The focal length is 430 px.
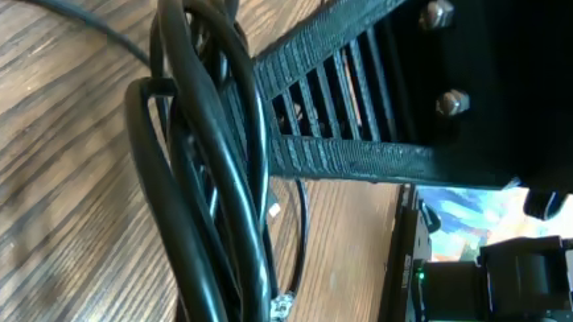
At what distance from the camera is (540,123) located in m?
0.107

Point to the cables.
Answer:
[215, 214]

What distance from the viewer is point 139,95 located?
0.263 feet

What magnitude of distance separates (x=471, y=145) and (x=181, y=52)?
73mm

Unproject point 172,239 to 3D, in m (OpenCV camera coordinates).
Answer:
(-0.018, 0.012, 0.064)

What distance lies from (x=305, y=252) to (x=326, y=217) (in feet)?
0.171

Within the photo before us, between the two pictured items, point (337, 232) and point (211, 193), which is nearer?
point (211, 193)

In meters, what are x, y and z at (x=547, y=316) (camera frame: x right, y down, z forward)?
(0.219, 0.131, 0.366)

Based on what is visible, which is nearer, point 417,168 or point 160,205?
point 160,205

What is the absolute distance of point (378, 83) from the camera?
10.1 centimetres

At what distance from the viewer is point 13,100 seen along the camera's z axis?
0.472 ft

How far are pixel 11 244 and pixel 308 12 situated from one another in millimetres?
321

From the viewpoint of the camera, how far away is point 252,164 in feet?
0.278

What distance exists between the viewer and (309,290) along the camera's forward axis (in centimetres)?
31.4

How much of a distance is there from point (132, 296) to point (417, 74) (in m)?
0.142

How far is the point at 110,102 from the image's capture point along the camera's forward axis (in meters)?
0.181

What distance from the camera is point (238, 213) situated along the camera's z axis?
72 millimetres

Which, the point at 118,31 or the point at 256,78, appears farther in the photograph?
the point at 118,31
